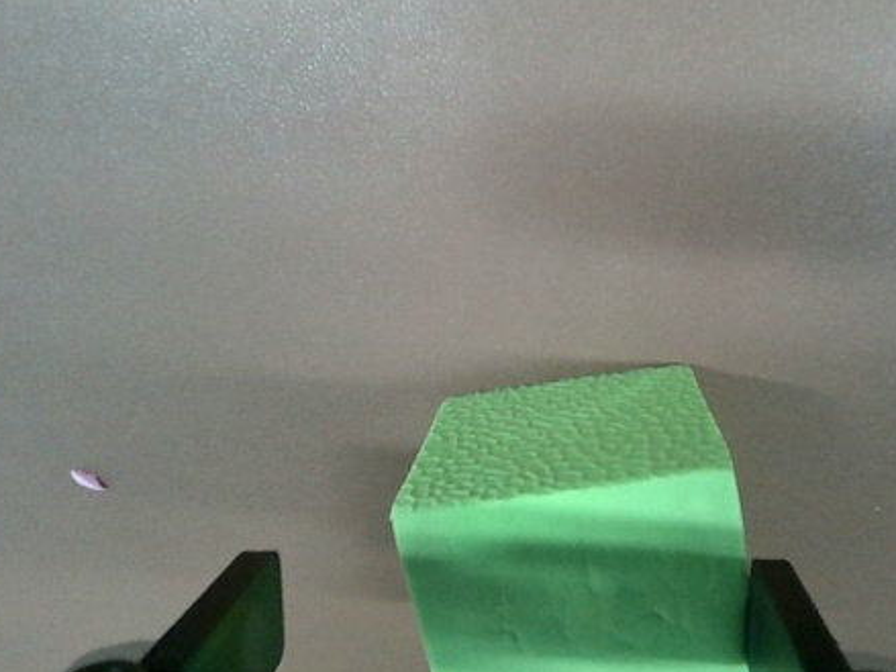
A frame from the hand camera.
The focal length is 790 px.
Operator: My fingers vs the green block at (566, 515): how far apart, left to right? Report lengths in millimeters. Roughly is fine. Tell me briefly.
Robot: Close to 11 mm right.
